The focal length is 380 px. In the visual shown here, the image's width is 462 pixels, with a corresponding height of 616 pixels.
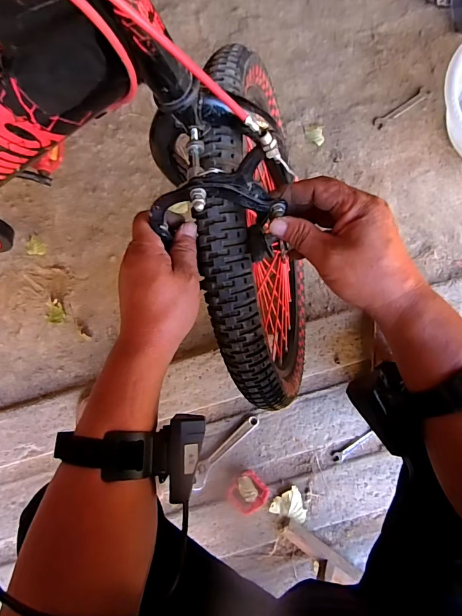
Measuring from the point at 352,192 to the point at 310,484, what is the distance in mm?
648

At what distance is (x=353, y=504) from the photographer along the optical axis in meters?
0.745

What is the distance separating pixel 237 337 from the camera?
388mm

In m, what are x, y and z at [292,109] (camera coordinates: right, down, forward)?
(0.140, -0.451, 0.893)

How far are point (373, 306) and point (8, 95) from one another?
334 millimetres

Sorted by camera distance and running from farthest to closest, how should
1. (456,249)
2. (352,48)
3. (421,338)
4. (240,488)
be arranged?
(352,48)
(456,249)
(240,488)
(421,338)

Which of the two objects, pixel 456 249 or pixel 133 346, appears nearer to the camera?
pixel 133 346

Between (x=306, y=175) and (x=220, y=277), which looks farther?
(x=306, y=175)

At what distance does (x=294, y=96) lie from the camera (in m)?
0.899

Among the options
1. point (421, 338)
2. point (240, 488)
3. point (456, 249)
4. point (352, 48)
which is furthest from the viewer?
point (352, 48)

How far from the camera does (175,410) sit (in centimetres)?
78.2

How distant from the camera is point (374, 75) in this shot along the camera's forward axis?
0.913 meters

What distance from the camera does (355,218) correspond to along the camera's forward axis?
0.294m

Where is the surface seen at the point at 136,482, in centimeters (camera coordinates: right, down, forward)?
(-7.4, 13.7, 28.7)

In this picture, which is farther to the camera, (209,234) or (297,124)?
(297,124)

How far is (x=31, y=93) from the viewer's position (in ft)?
0.999

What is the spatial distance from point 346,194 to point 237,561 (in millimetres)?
752

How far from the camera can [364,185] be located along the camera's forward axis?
0.876m

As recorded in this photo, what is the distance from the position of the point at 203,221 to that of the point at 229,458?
1.840ft

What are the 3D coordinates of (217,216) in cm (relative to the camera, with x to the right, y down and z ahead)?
(-1.3, -8.4, 35.4)

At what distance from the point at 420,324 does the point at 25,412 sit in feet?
2.612

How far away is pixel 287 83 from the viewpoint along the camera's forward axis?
903 mm

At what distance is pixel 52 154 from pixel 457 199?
841 mm
